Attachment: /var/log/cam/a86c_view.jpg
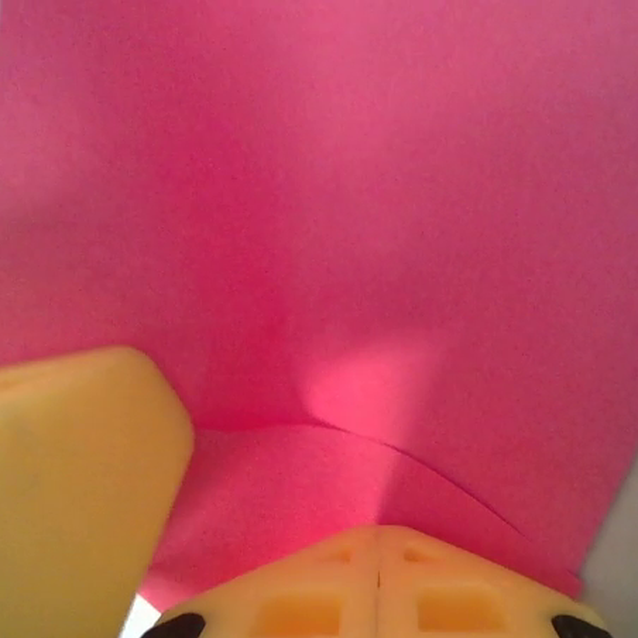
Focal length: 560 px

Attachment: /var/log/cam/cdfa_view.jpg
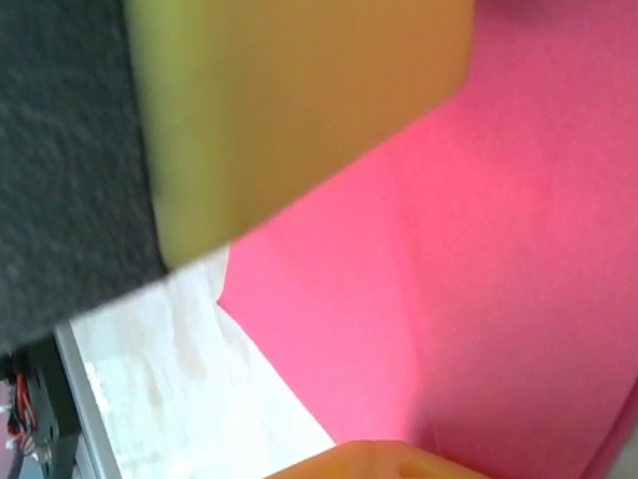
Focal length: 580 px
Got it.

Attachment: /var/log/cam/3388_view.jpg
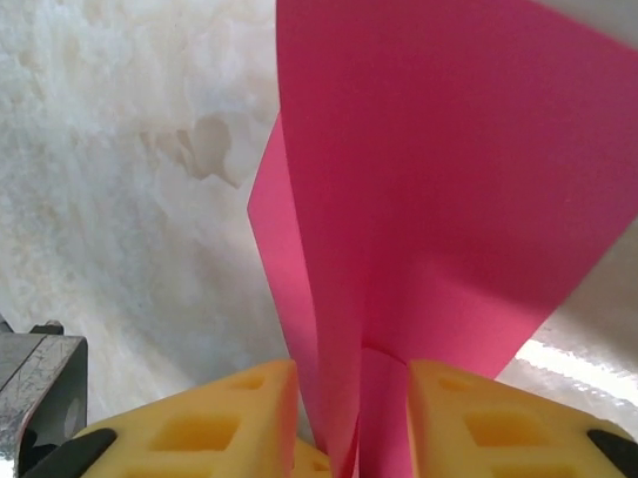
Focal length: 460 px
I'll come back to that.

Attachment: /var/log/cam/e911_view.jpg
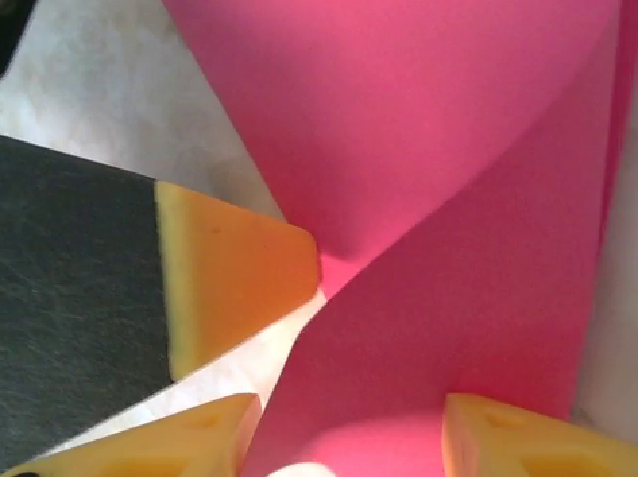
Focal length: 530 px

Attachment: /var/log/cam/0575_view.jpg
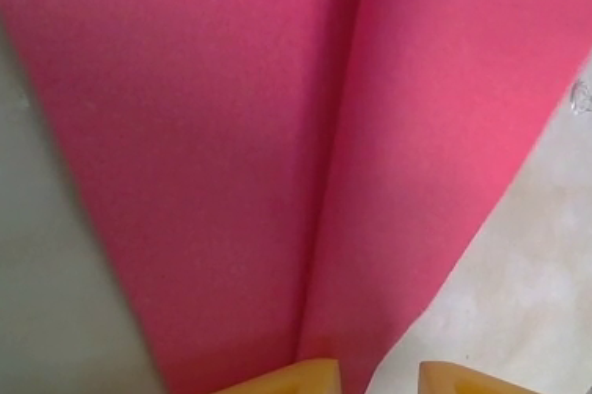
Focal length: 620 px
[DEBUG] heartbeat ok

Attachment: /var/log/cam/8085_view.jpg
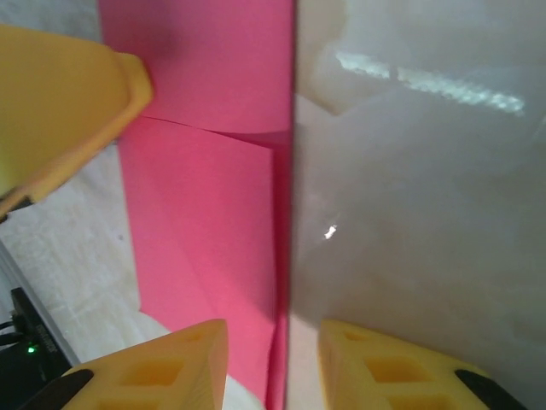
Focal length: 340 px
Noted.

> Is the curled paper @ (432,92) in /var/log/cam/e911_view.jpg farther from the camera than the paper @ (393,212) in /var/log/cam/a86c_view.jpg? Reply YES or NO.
YES.
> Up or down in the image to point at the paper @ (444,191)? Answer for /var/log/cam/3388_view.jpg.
Up.
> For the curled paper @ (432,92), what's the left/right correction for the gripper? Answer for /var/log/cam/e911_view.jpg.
15 mm to the right.
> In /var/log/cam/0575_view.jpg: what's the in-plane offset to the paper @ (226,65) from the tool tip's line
19 mm to the left, 49 mm up.
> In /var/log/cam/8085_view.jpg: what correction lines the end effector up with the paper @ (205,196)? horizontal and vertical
23 mm to the left, 27 mm up.
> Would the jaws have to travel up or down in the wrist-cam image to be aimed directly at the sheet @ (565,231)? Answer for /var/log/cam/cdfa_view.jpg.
Up.
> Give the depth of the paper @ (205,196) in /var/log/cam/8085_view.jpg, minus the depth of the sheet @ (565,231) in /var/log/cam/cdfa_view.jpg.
41 mm.
